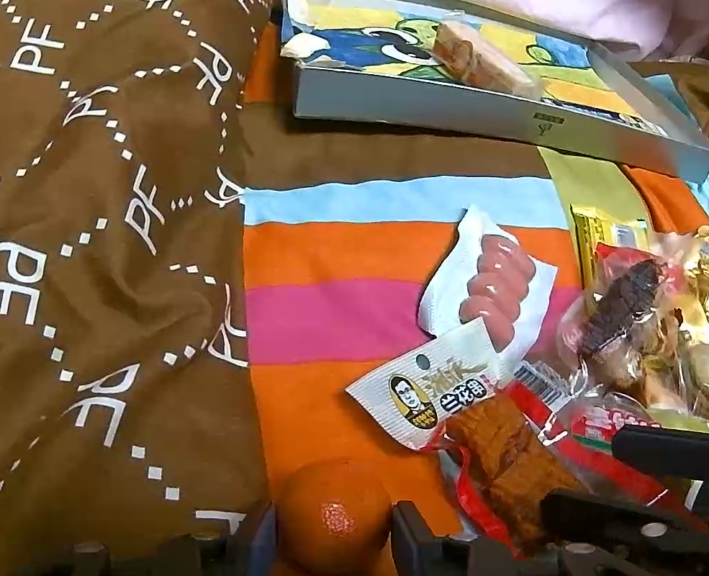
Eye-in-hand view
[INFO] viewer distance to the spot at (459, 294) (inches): 10
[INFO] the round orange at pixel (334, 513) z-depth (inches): 5
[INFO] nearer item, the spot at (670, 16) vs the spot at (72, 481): spot at (72, 481)
